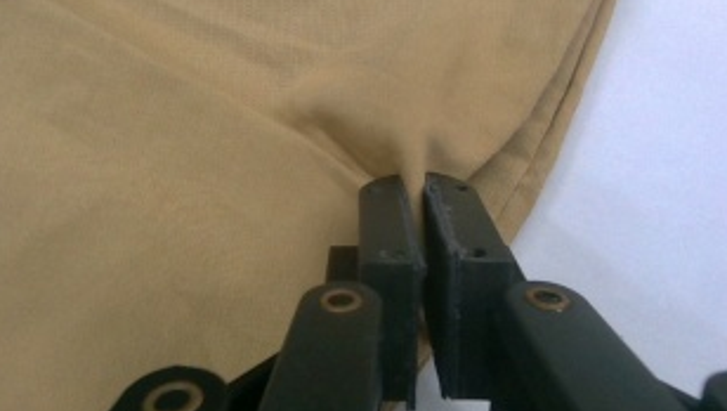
Tell me the distance between the camera and pixel (716, 5). Report lengths in centimetres. Answer in JSON.
Answer: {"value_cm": 13.9}
Give the depth of pixel (506, 286) relative to the camera. Report lengths in centimetres. Answer in JSON.
Answer: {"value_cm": 7.4}
Need depth of pixel (652, 253) from the camera. Report lengths in centimetres. Answer in JSON.
Answer: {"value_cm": 11.6}
How far off is pixel (246, 227) from pixel (652, 253)? Report lengths in centimetres. Answer in JSON.
Answer: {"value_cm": 9.0}
Could you estimate how far pixel (463, 105) is from the camera? Report lengths in centimetres. Answer in JSON.
Answer: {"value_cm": 10.6}
How far from pixel (640, 320) is pixel (463, 105)? Report lengths in centimetres. Answer in JSON.
Answer: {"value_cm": 6.0}
